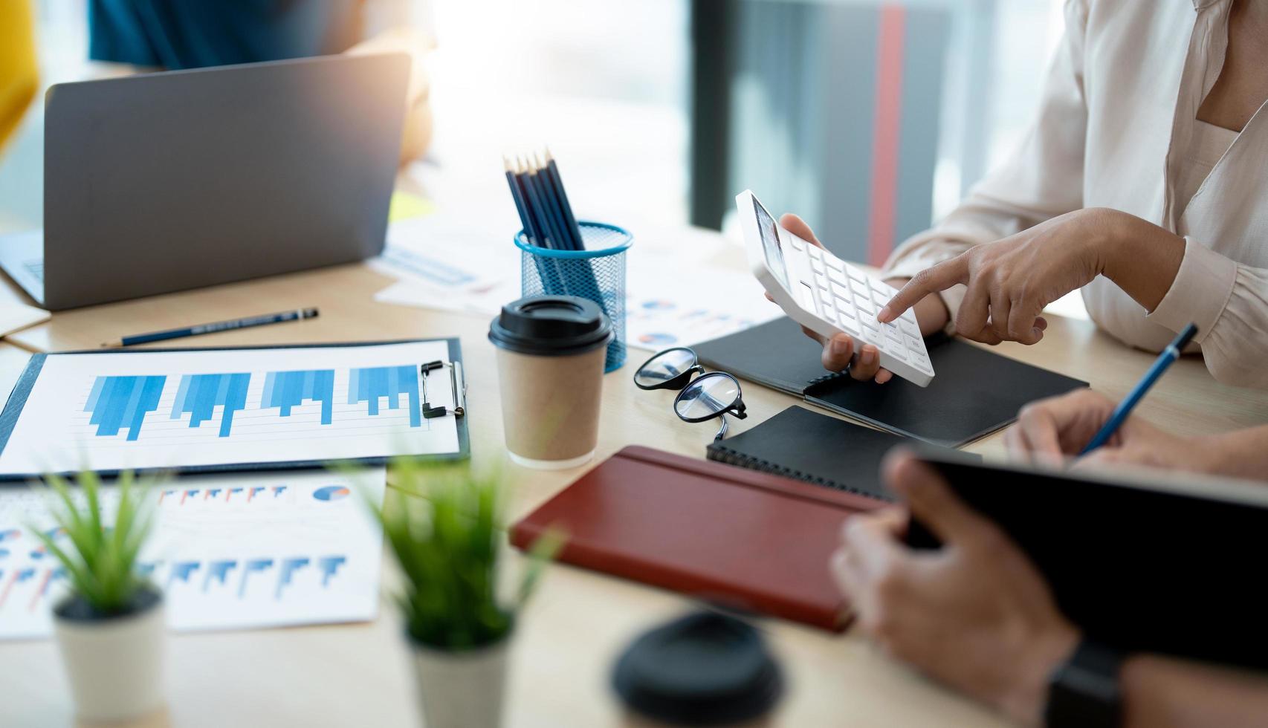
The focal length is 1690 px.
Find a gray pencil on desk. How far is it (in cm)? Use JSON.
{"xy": [213, 326], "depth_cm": 135.8}
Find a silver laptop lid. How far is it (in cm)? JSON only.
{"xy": [218, 173], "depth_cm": 140.8}
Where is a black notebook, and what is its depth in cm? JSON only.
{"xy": [893, 403], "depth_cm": 122.4}
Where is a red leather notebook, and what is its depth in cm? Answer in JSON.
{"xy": [704, 533], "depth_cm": 101.7}
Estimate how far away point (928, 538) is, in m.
0.920
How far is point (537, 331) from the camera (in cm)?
107.8
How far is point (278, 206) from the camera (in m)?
1.463
